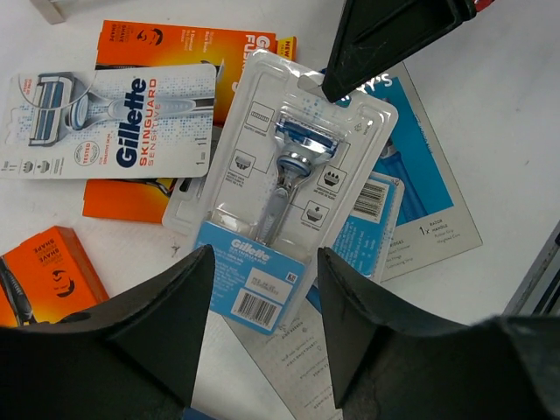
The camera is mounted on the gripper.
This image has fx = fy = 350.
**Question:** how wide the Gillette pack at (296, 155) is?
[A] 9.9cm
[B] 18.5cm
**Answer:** [A] 9.9cm

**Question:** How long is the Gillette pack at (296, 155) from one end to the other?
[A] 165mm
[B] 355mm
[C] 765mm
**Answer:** [A] 165mm

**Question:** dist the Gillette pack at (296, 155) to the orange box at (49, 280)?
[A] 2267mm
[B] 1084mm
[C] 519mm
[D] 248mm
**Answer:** [D] 248mm

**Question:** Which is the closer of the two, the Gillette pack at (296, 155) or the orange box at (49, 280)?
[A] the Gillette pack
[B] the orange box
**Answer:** [A] the Gillette pack

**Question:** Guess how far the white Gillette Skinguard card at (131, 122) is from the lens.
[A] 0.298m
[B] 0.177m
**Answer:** [A] 0.298m

